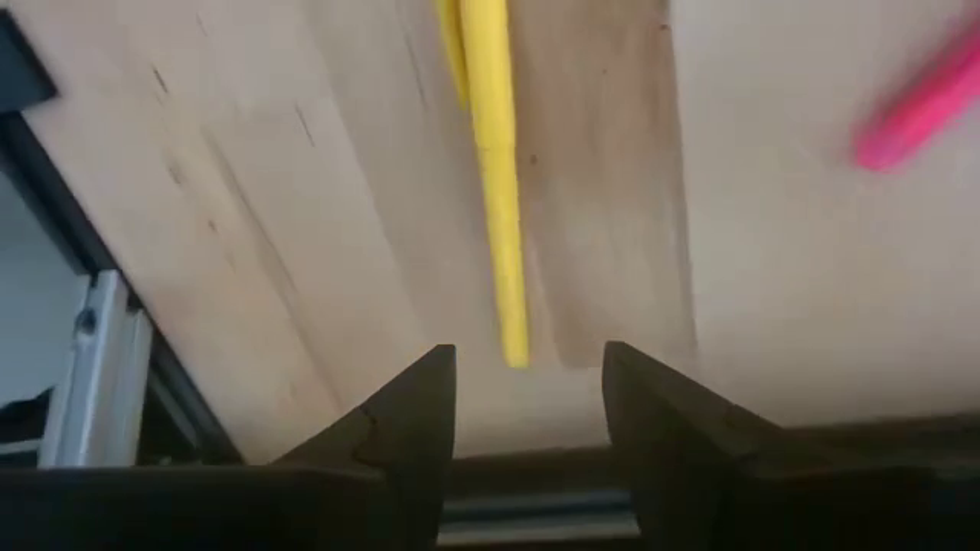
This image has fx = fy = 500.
If the yellow marker at (493, 170) started tipping sideways toward the pink marker at (917, 110), which side of the yellow marker at (493, 170), left or right as the camera sees it, would need a brace?
Answer: right
After spinning the image a half circle, would the pink marker at (917, 110) lie left or right of centre?
Answer: left
